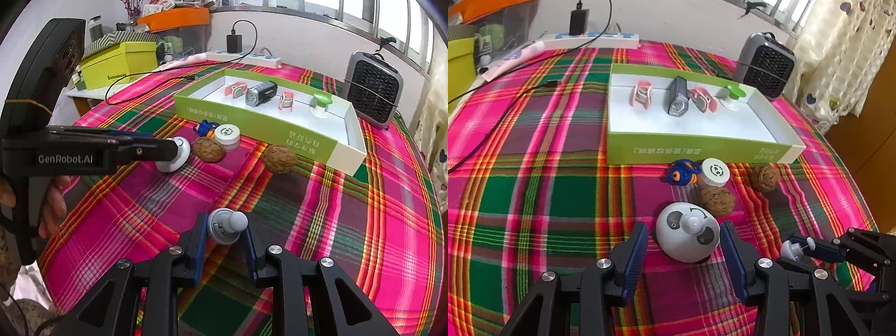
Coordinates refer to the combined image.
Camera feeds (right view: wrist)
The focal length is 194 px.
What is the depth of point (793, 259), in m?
0.127
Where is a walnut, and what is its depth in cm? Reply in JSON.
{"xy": [717, 200], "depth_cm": 14.1}
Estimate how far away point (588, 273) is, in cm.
6.8
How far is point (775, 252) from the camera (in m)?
0.151
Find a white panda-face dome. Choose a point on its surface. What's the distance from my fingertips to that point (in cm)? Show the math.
Where the fingertips would meet: pixel (683, 227), depth ~ 13.1 cm
White panda-face dome: pixel (687, 235), depth ~ 12.0 cm
Ahead = object depth - fingertip depth = 12.0 - 13.1 = -1.1 cm
Right of the fingertips ~ 0.3 cm
Down from the fingertips ~ 0.3 cm
Distance = sqrt(ahead**2 + right**2 + down**2) = sqrt((-1.1)**2 + 0.3**2 + 0.3**2) = 1.2 cm
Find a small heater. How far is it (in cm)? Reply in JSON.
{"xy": [769, 66], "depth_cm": 29.9}
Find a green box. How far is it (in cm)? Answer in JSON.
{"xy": [700, 151], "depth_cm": 17.1}
